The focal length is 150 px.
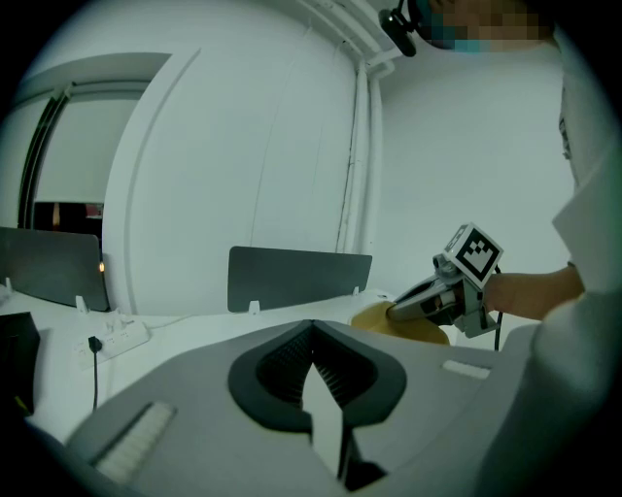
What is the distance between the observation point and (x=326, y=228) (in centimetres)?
80.4

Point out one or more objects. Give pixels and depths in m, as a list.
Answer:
- container (370, 317): 0.207 m

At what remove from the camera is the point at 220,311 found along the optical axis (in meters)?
0.52

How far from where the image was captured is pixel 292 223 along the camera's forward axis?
672 mm

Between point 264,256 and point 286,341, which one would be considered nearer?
point 286,341

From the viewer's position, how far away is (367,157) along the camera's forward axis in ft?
3.12

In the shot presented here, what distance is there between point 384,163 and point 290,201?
860mm

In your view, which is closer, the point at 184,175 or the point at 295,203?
the point at 184,175

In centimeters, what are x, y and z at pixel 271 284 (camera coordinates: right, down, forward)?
(-14.6, 13.8, 52.5)

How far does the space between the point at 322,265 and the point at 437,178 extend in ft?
3.12

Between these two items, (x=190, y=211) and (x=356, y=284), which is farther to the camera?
(x=356, y=284)

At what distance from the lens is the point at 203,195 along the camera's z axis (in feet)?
1.43

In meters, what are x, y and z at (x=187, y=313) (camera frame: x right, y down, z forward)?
(-0.474, 0.251, 0.435)

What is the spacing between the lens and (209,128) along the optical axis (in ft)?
1.28

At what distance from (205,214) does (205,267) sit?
19.5 centimetres

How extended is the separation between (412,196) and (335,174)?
55.5cm

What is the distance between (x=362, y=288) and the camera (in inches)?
35.56

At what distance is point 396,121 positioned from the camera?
0.89 meters
